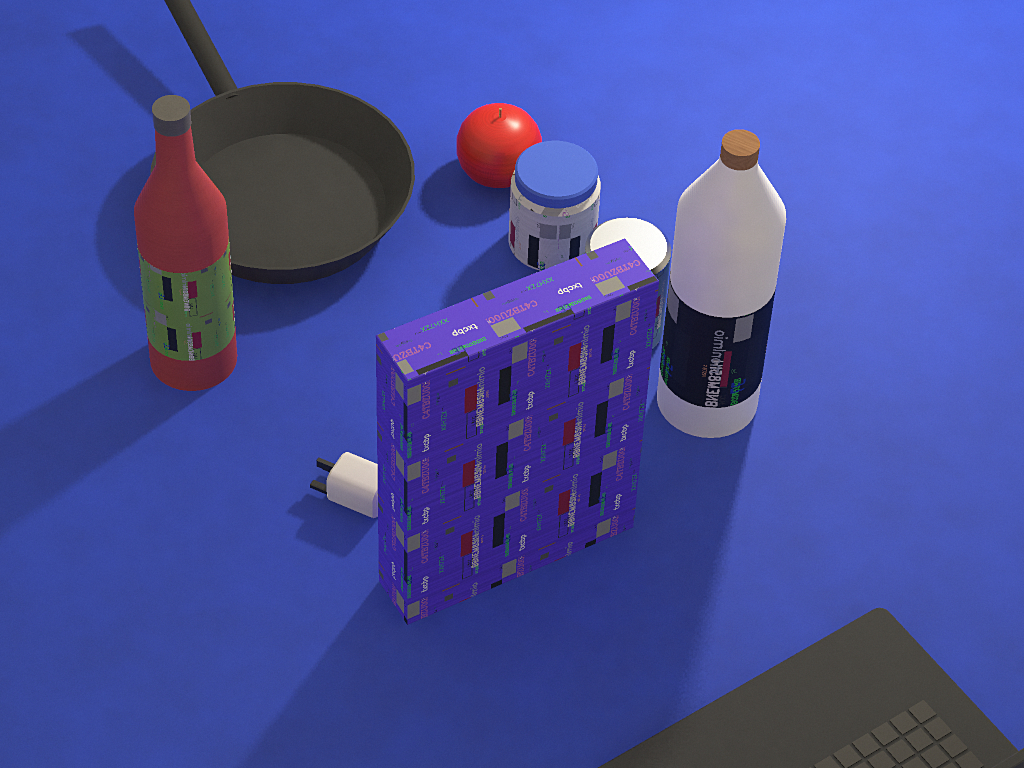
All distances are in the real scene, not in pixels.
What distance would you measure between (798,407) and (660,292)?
158mm

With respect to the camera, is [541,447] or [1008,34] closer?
[541,447]

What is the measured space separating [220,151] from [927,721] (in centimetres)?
86.7

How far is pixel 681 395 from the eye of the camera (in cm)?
229.3

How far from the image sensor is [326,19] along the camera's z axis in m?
2.653

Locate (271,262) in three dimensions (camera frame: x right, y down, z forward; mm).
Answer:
(-217, -110, 2434)

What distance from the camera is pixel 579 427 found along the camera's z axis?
210.9cm

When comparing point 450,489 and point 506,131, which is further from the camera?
point 506,131

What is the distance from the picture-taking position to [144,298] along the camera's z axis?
2.282 meters

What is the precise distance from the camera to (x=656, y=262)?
7.557 feet

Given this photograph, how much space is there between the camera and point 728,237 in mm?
2141

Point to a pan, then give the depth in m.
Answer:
(295,168), 2.513 m

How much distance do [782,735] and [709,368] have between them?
0.324 meters

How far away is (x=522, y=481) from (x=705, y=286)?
0.223m

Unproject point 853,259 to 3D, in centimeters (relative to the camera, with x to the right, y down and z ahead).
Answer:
(31.2, -11.4, 246.4)

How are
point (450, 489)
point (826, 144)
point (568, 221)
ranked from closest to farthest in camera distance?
1. point (450, 489)
2. point (568, 221)
3. point (826, 144)

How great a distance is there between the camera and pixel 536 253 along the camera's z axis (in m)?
2.420

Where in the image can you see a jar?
(552,203)

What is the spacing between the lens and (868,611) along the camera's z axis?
220.8 centimetres
